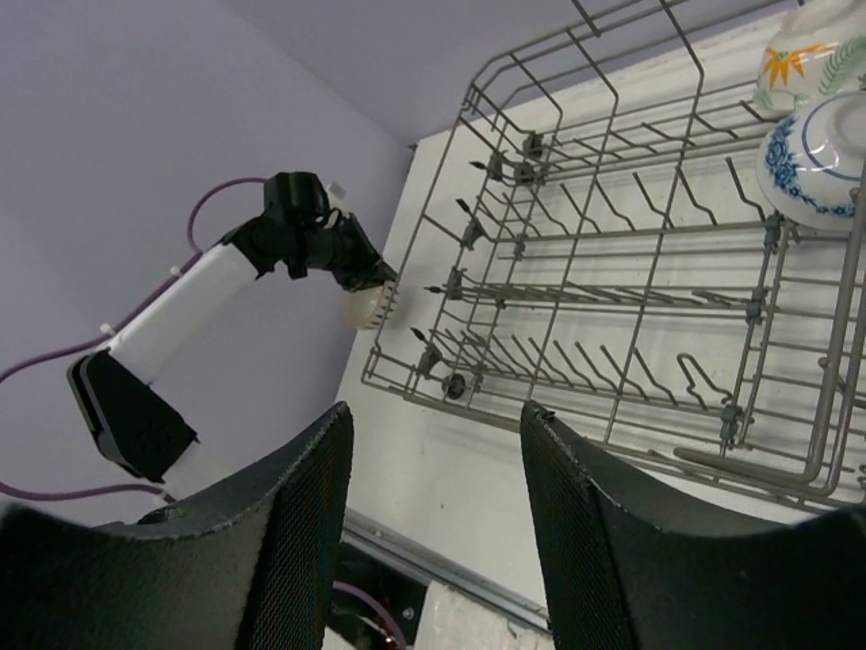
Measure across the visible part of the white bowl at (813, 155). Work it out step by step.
Actual size ≈ 9.4 cm
Edges: (811, 104), (811, 226)
Apparent size = 226 - 104 = 122 px
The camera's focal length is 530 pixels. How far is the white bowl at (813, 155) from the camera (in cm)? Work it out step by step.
Distance from the camera = focal length · actual size / apparent size = 530 · 9.4 / 122 = 40.8 cm
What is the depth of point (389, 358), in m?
0.806
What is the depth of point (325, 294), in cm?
99.4
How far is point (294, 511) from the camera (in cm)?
8.4
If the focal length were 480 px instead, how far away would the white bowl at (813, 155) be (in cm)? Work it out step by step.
Distance from the camera = focal length · actual size / apparent size = 480 · 9.4 / 122 = 37.0 cm
